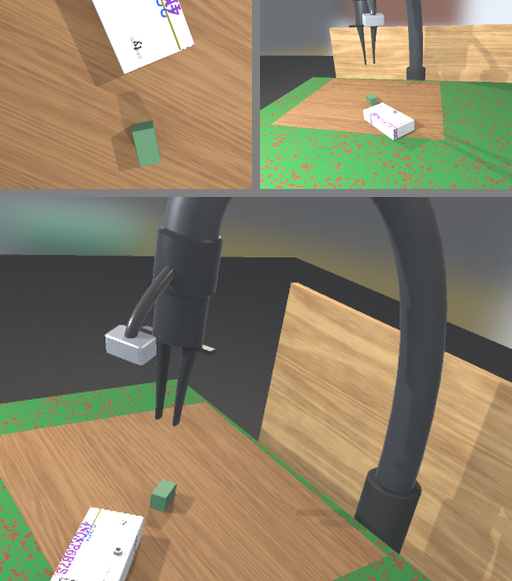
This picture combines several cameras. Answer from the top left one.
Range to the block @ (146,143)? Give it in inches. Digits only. 9.7
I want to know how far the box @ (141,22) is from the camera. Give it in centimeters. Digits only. 21.3
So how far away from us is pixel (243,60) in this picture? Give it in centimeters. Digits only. 24.3
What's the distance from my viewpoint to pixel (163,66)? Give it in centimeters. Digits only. 25.1
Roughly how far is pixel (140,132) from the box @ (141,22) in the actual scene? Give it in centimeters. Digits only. 10.5
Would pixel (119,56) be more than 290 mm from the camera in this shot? No.
